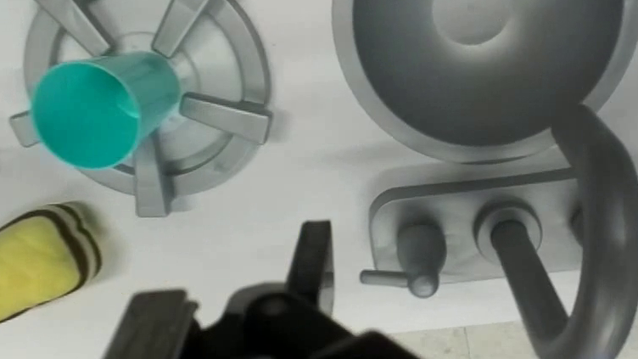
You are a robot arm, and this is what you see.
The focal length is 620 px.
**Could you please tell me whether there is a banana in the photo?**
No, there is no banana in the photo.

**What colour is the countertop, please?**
White.

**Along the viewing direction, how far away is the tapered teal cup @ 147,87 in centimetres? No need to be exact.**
31 cm

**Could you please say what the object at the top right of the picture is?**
It is a round grey sink basin.

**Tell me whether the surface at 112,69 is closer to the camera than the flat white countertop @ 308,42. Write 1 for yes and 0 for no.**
1

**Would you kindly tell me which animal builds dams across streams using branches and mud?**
The beaver.

